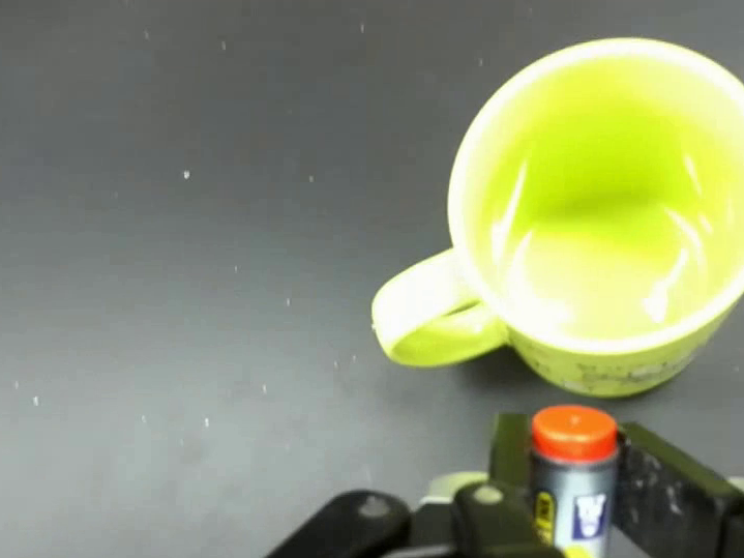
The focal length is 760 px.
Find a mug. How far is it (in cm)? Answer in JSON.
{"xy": [614, 195], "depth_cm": 26.1}
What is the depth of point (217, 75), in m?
0.338
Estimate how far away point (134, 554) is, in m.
0.313
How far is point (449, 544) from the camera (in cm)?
11.7
